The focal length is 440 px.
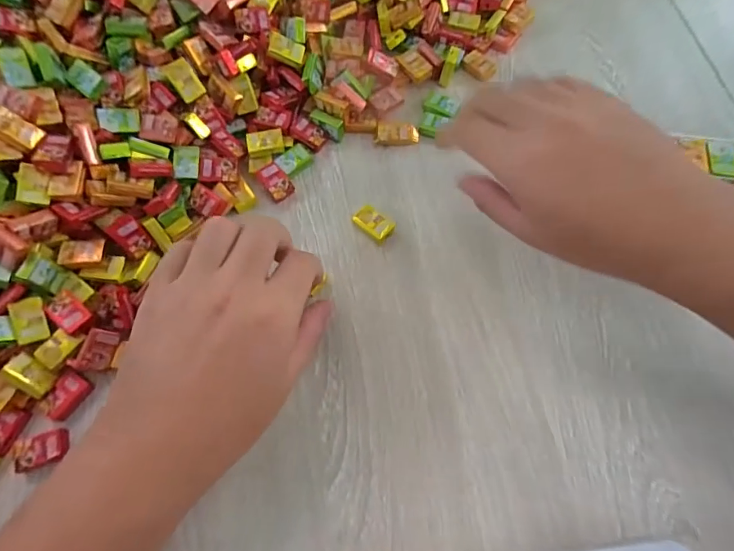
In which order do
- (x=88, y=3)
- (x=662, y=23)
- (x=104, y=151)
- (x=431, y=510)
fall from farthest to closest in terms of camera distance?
(x=662, y=23), (x=88, y=3), (x=104, y=151), (x=431, y=510)

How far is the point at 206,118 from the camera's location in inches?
12.72

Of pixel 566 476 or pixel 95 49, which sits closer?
pixel 566 476

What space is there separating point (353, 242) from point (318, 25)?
7.25 inches

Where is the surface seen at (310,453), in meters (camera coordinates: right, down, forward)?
(-0.033, 0.104, 0.258)

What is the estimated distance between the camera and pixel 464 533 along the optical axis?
240 mm

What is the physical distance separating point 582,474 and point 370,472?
120mm

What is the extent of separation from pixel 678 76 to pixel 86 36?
1.511ft

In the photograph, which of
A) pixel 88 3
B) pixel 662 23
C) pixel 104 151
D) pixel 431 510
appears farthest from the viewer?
pixel 662 23

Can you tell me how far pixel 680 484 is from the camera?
249mm

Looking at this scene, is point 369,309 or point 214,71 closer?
point 369,309

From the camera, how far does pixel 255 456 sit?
25.7 centimetres

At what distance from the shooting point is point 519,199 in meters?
0.23

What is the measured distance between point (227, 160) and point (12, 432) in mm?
211

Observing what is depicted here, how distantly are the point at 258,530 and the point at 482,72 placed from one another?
36.2cm

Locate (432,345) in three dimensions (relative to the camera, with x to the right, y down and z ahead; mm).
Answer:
(42, 45, 282)

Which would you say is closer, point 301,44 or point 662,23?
point 301,44

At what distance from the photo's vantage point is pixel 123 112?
0.996ft

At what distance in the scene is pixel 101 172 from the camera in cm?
28.4

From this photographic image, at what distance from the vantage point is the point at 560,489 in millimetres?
249

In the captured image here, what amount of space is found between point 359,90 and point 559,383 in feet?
0.81

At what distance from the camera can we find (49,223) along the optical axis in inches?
10.87

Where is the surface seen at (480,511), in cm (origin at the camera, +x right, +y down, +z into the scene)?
(6.3, 13.0, 24.5)
